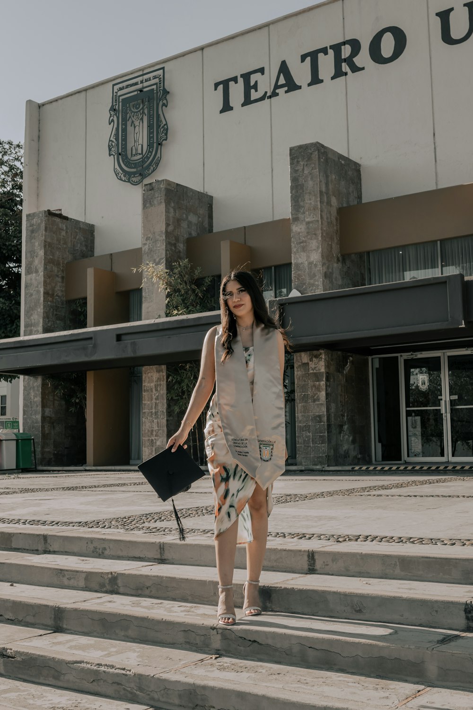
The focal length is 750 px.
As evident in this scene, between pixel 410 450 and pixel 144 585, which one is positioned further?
pixel 410 450

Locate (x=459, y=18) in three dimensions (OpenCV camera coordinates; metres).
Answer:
(5.20, -7.85, 17.39)

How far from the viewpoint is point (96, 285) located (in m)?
21.8

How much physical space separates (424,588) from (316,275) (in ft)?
43.6

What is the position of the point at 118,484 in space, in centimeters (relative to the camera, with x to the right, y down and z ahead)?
(-204, 225, 1289)

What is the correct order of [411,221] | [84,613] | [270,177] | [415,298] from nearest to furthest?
[84,613], [415,298], [411,221], [270,177]

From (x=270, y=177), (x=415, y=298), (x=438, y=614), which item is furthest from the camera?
(x=270, y=177)

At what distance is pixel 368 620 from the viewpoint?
152 inches

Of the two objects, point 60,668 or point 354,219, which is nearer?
point 60,668

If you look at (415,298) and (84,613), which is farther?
(415,298)

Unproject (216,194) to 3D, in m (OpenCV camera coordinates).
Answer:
(-0.56, -4.54, 21.12)

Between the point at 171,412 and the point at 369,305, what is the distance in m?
6.94

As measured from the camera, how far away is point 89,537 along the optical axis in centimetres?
574

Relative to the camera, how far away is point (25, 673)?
3990 mm

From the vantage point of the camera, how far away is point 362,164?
1864 centimetres

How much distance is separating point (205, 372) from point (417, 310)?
1074cm

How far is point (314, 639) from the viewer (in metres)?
3.55

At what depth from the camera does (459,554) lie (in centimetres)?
417

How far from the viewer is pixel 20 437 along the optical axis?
20203 mm

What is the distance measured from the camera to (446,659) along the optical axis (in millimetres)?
3207

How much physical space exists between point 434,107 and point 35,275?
493 inches

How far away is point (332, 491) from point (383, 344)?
288 inches

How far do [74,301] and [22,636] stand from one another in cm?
1980
